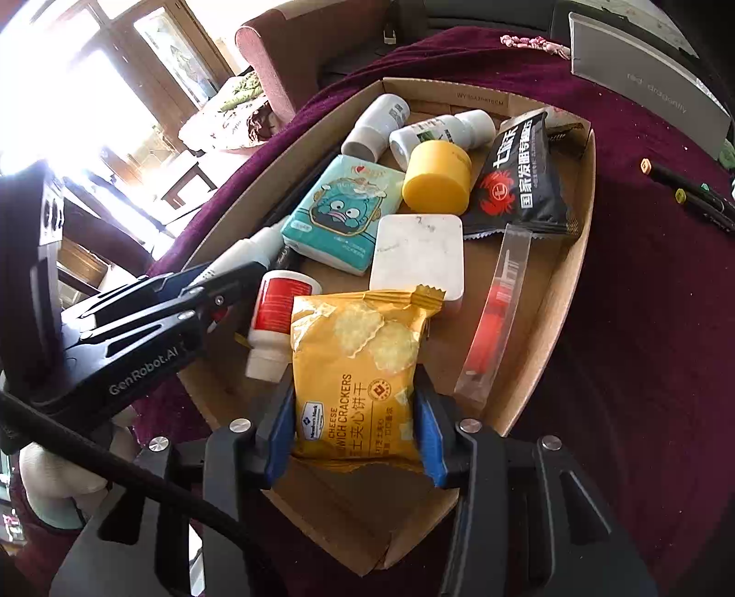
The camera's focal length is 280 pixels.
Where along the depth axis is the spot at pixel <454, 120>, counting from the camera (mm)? 157 mm
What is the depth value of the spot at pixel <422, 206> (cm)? 15.2 cm
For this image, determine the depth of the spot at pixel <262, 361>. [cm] 12.8 cm
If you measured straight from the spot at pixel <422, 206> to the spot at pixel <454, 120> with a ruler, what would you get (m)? 0.077 m
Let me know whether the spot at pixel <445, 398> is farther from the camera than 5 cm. yes
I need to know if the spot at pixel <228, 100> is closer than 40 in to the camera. no
